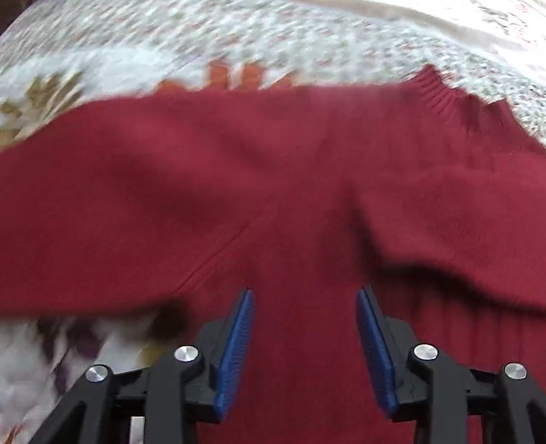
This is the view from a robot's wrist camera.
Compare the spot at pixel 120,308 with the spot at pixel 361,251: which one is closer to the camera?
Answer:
The spot at pixel 120,308 is closer to the camera.
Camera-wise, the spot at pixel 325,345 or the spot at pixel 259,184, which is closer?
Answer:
Should be the spot at pixel 325,345.
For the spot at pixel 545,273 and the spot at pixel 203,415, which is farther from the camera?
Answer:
The spot at pixel 545,273, I'd say.
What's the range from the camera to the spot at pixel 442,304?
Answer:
I'd say 17 cm.
